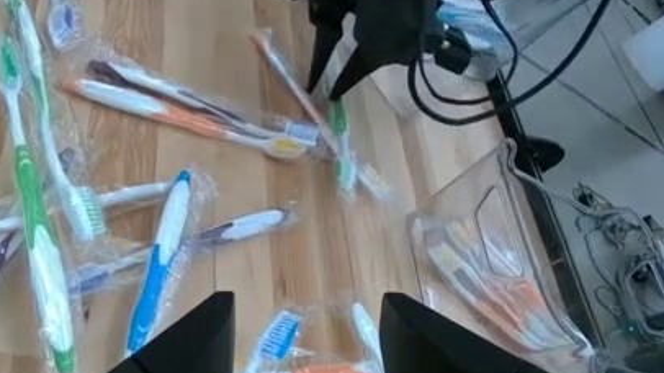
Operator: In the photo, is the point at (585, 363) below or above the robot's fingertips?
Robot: below
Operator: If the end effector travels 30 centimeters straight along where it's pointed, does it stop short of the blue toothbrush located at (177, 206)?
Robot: no
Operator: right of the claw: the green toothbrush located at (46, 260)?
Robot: no
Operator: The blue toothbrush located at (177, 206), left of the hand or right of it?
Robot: left
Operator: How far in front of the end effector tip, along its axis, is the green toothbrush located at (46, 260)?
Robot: 5.0 inches
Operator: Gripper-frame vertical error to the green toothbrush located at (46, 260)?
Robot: down by 1.8 inches
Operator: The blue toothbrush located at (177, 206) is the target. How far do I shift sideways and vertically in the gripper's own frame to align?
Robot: left by 2.3 inches, down by 1.7 inches
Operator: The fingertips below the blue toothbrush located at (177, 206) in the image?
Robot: yes
